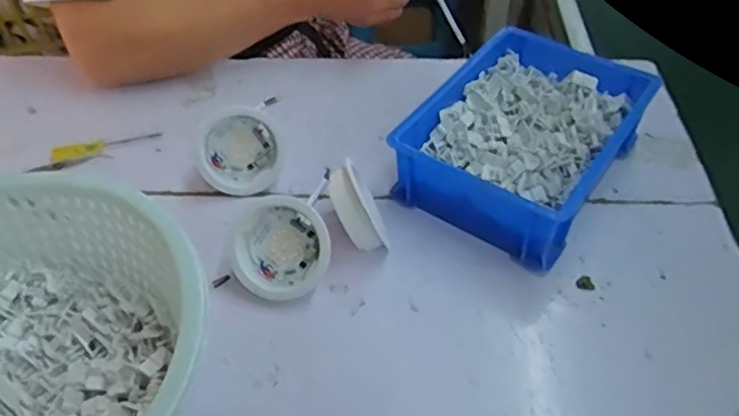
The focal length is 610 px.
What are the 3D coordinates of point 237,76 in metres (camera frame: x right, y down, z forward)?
(-0.136, -0.136, 0.630)

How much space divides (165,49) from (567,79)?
0.379 metres

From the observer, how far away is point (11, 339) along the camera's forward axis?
15.54 inches

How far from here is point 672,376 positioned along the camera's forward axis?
1.303ft

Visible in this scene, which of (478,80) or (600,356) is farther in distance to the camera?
(478,80)

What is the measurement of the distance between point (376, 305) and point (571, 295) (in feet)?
0.459

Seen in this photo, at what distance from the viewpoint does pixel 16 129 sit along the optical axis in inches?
23.49

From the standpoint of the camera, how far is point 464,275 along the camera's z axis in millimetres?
454

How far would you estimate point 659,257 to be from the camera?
455 millimetres

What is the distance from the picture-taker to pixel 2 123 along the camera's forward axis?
60.3cm

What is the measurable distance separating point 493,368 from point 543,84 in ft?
0.863

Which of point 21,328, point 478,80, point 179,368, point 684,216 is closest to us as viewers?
point 179,368

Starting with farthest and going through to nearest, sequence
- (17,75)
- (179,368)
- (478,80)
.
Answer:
(17,75), (478,80), (179,368)

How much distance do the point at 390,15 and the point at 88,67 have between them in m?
0.303

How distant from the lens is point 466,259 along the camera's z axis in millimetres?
463

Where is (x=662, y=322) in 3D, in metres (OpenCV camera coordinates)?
(0.204, 0.080, 0.424)

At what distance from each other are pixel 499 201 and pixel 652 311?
0.132 metres

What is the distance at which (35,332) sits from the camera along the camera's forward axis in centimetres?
39.7

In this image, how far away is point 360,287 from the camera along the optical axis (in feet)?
1.467

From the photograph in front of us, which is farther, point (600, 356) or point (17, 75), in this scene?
point (17, 75)

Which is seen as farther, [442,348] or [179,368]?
[442,348]

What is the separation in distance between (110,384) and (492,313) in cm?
25.3

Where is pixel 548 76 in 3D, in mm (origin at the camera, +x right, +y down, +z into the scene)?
(160, -117, 543)
